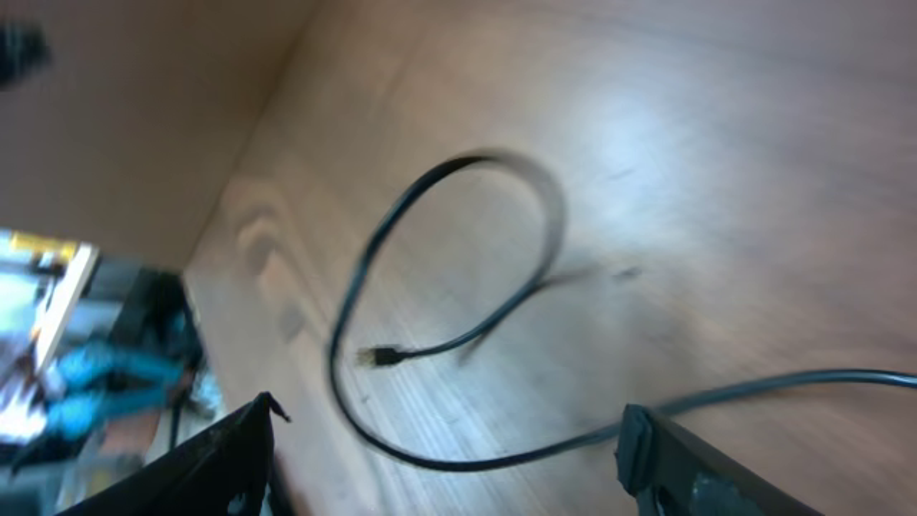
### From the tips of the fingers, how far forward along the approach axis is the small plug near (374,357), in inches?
Approximately 10.2 inches.

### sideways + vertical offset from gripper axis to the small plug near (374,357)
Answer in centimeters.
The gripper should go 7.0 centimeters to the left and 17.6 centimeters down.

